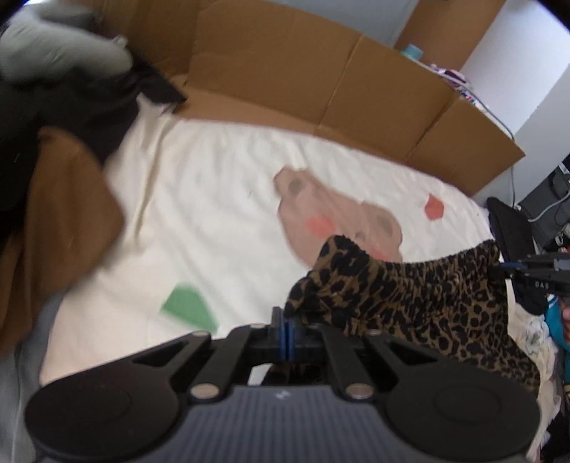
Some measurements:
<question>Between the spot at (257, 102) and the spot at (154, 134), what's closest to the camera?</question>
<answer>spot at (154, 134)</answer>
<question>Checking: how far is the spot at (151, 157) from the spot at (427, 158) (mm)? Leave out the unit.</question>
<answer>577</answer>
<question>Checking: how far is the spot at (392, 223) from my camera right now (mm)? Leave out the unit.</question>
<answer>409</answer>
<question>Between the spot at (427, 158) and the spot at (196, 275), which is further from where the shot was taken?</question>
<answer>spot at (427, 158)</answer>
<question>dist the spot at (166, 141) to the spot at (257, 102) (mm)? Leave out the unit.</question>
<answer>262</answer>
